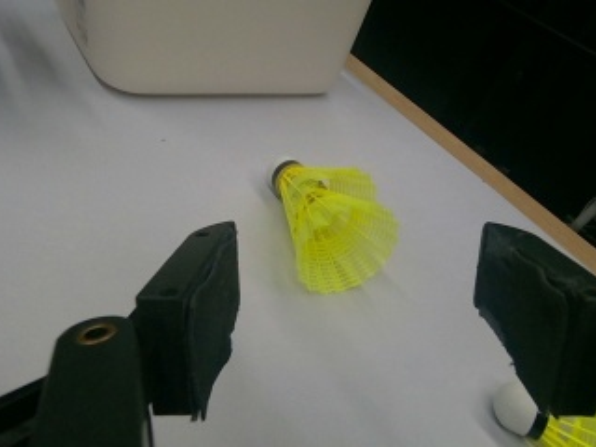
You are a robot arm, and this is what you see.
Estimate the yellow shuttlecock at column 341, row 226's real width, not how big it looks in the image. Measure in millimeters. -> 57mm
